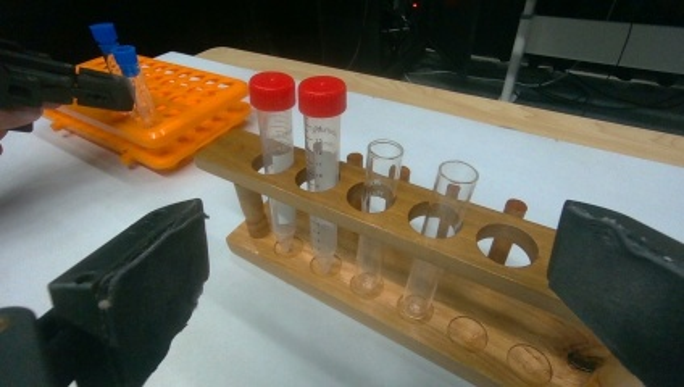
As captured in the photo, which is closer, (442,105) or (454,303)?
(454,303)

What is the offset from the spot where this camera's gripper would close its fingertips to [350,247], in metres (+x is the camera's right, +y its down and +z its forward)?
(-0.003, 0.029, 0.119)

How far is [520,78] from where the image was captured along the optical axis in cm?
182.0

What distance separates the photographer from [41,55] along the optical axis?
29.3cm

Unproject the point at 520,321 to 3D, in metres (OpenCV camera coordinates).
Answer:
(0.095, 0.069, 0.186)

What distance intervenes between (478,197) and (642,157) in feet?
0.642

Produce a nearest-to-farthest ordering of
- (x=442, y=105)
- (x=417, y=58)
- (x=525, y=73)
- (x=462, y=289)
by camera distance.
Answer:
(x=462, y=289)
(x=442, y=105)
(x=525, y=73)
(x=417, y=58)

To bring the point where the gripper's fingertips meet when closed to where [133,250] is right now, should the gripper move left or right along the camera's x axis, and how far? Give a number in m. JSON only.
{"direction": "left", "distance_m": 0.046}

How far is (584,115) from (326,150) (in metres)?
1.769

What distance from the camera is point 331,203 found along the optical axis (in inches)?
6.32

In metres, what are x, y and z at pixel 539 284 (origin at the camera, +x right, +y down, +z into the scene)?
(0.069, 0.032, 0.122)

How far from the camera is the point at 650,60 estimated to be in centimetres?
130.1

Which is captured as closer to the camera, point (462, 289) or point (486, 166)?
point (462, 289)

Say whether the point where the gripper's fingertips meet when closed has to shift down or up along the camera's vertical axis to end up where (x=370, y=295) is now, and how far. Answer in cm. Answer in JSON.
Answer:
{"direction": "down", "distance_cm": 5.2}

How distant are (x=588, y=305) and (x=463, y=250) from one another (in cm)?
6.1

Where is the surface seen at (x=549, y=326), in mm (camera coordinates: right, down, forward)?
(109, 70, 183)

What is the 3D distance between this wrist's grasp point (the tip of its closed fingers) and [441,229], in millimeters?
44

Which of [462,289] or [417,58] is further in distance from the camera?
[417,58]

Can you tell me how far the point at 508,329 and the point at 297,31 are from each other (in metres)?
1.617

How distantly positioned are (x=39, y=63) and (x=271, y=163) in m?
0.245

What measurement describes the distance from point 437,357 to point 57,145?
437 mm

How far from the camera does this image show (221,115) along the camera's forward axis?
1.205ft

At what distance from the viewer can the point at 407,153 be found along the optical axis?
333 millimetres

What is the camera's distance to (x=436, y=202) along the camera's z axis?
141 mm

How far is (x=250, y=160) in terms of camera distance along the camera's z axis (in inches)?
7.49

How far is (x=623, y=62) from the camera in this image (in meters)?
1.342

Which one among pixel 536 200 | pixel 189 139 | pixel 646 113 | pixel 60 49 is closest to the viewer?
pixel 536 200
